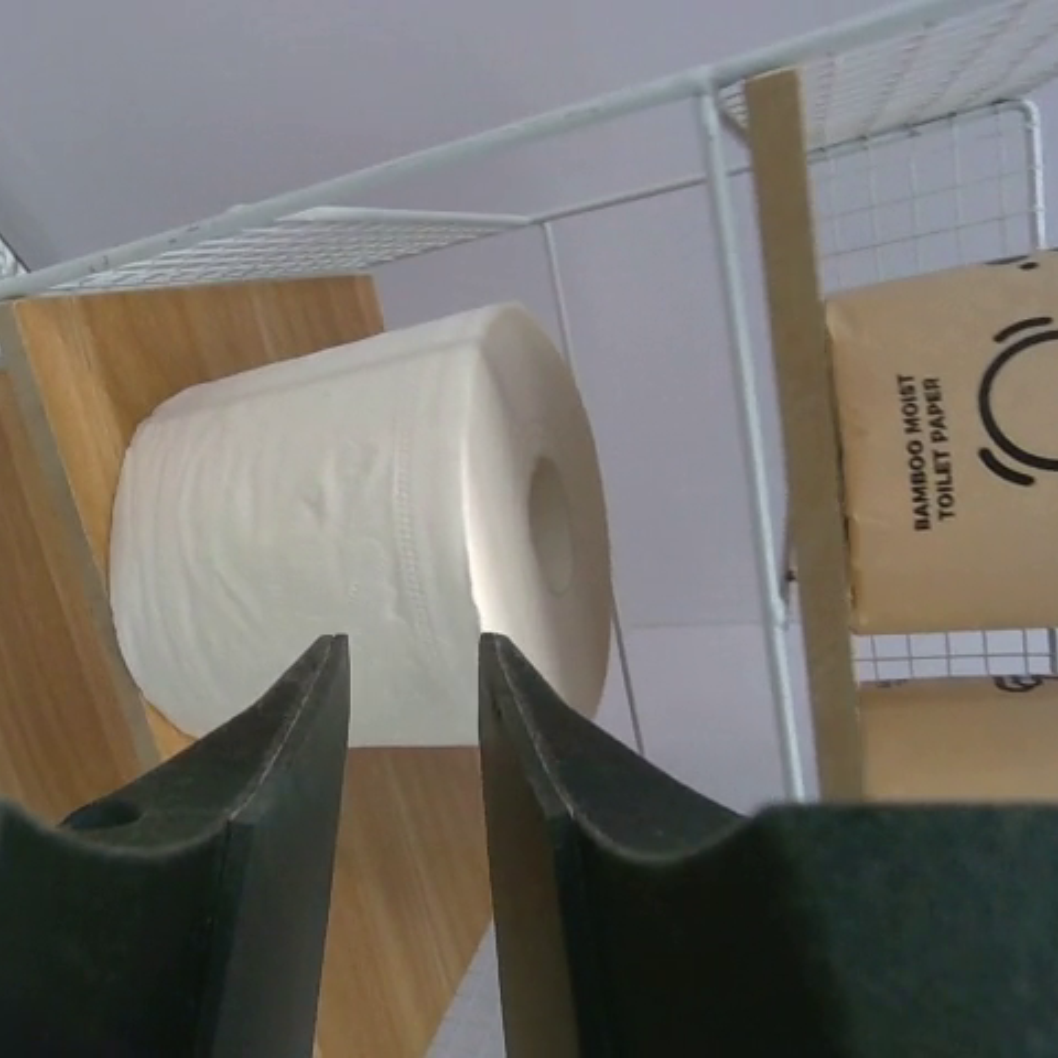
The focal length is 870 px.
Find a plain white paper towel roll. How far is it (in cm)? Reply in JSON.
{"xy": [391, 490], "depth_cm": 18.4}
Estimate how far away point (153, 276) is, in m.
0.23
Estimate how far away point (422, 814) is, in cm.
34.5
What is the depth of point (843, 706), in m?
0.16
